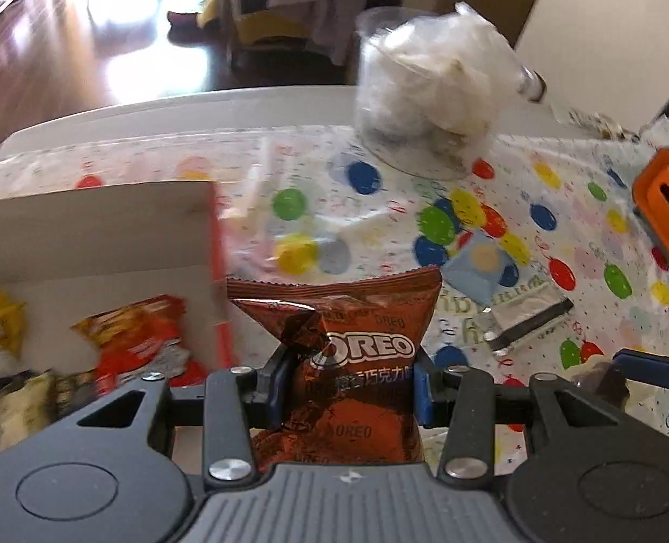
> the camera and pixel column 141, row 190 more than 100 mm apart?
yes
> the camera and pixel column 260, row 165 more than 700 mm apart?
no
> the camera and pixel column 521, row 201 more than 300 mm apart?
yes
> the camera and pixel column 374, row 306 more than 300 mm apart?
no
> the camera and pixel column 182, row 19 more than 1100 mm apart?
yes
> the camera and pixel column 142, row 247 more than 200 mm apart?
yes
